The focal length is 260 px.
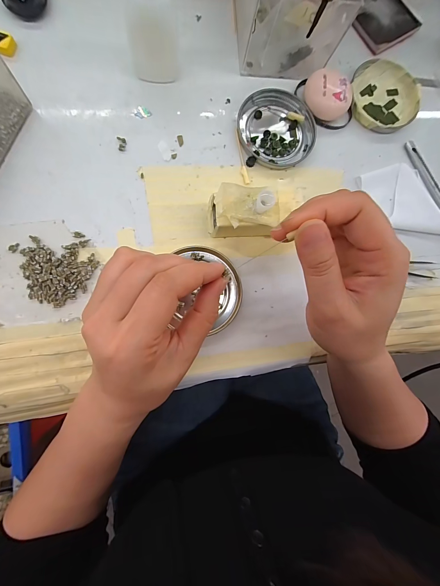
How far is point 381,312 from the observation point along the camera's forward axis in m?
0.158

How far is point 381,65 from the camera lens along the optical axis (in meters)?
0.287

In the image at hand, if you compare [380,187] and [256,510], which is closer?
[256,510]

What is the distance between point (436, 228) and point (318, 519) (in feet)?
0.959

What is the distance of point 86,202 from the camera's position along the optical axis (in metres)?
0.239

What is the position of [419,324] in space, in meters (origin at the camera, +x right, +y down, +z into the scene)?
(0.201, 0.032, 0.266)

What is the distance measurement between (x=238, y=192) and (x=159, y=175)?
8.2cm

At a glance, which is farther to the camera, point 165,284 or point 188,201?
point 188,201

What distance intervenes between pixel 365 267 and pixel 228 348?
0.140m

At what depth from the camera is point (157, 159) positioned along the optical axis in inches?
9.81

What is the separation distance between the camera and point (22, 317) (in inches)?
8.67

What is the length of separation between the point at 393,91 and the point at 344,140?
87 mm

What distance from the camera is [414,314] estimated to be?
264mm

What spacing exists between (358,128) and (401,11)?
0.506 feet

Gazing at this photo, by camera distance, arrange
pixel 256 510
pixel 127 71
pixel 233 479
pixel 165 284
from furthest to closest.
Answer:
pixel 127 71, pixel 233 479, pixel 256 510, pixel 165 284

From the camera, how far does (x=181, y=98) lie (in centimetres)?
25.9

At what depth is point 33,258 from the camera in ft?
0.729

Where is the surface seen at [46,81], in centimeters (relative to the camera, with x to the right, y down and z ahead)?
(-15.9, -19.4, 24.2)

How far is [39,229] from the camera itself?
9.00 inches

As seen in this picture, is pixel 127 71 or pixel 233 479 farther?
pixel 127 71

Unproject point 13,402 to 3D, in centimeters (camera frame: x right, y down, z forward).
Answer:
(-16.6, 8.7, 21.1)

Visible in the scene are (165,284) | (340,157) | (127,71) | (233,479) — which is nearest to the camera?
(165,284)

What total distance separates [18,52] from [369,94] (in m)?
0.350
